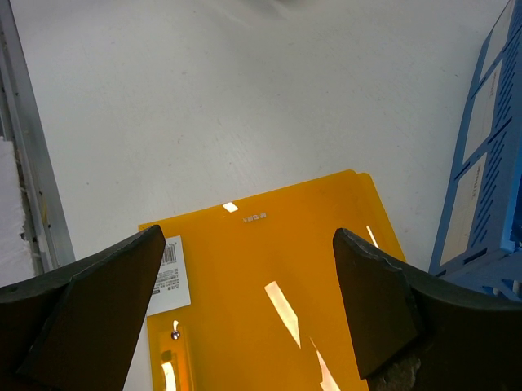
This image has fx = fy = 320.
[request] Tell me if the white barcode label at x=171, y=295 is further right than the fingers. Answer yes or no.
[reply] no
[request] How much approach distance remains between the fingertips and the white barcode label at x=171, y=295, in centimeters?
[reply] About 3.7 cm.
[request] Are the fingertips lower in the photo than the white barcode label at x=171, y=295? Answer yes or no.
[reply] No.
